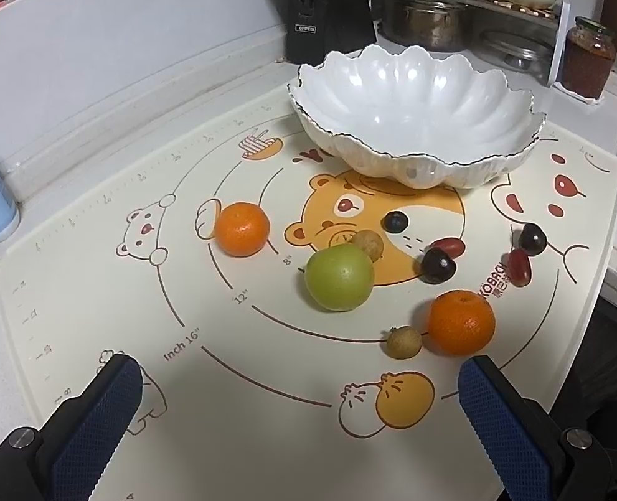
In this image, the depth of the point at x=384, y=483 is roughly 19.6 centimetres.
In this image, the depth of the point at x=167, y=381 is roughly 24.7 centimetres.
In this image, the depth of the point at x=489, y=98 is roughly 42.9 centimetres.
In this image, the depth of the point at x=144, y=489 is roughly 19.5 centimetres.
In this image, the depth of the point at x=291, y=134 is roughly 45.0 centimetres.
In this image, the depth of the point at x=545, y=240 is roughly 29.3 centimetres.
